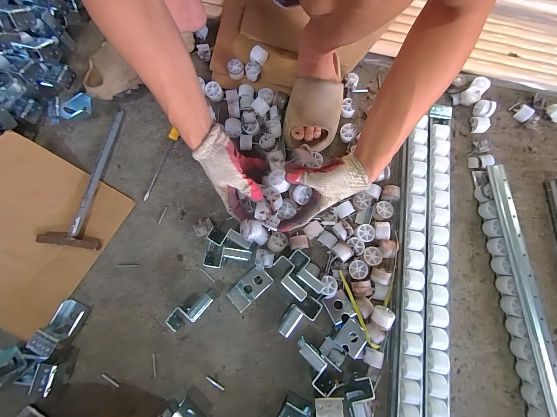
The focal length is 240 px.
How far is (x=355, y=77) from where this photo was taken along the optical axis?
1.789ft

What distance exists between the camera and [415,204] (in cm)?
46.6

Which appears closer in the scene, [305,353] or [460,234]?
[305,353]

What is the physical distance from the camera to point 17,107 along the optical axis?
497mm

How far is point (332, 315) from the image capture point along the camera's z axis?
429 mm

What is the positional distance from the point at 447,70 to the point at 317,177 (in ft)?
0.67

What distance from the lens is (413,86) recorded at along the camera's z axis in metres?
0.31

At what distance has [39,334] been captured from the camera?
0.41m

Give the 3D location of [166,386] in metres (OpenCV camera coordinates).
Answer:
(-0.197, 0.313, 0.426)

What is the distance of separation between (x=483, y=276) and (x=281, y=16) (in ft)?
2.33

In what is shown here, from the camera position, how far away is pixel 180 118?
346 millimetres

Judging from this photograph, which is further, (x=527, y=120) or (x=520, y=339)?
(x=527, y=120)

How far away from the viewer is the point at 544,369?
397 mm

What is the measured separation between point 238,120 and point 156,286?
0.37m

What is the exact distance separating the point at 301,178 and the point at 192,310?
0.29 metres

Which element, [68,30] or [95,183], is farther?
[68,30]

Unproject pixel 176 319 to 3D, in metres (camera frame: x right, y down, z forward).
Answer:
(-0.188, 0.206, 0.447)

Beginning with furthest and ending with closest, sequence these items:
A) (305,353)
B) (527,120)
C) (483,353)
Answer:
1. (527,120)
2. (483,353)
3. (305,353)

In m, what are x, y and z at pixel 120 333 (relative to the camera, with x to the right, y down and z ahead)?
(-0.290, 0.229, 0.444)

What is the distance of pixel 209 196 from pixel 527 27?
863 millimetres

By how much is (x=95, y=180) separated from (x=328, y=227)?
1.571 feet

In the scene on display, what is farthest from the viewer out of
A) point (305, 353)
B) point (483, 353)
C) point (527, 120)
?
point (527, 120)

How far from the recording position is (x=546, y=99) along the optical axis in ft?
1.82
